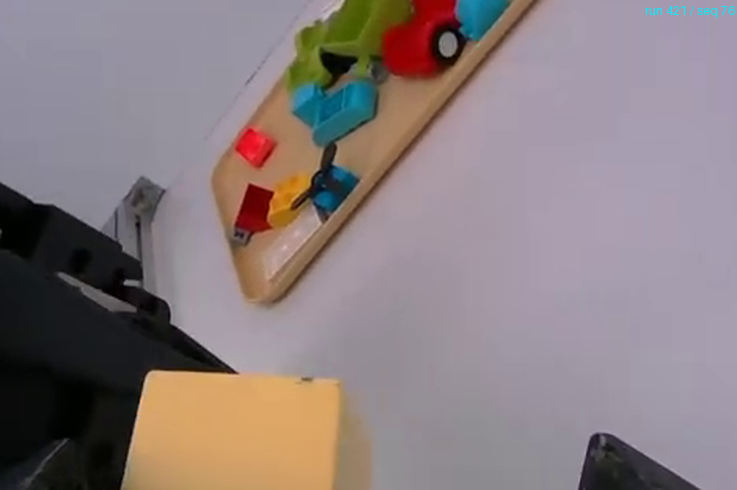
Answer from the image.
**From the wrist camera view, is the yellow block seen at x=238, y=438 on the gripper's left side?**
Yes

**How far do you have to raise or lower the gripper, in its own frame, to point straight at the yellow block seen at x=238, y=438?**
0.008 m up

